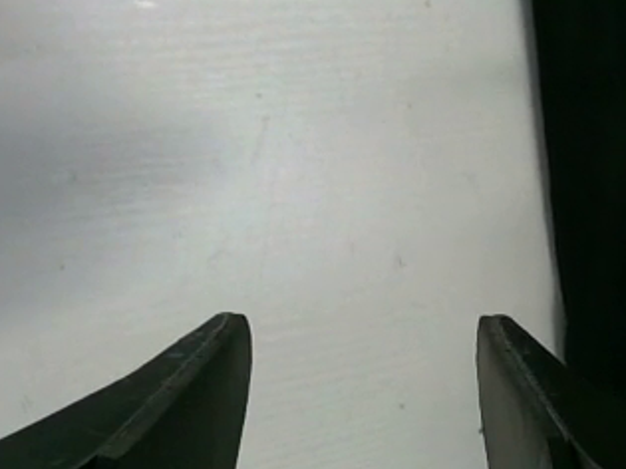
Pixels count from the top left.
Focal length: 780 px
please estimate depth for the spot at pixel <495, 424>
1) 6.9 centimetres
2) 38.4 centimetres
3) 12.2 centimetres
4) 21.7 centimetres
3
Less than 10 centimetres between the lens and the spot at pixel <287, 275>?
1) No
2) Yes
1
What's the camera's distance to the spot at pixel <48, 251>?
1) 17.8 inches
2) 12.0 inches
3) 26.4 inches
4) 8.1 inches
4
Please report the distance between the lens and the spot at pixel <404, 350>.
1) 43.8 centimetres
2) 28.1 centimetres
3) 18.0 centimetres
2
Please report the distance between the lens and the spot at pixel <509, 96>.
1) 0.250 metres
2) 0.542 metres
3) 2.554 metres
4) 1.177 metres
1
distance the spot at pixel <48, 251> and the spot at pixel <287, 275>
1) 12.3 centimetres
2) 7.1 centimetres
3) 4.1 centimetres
2
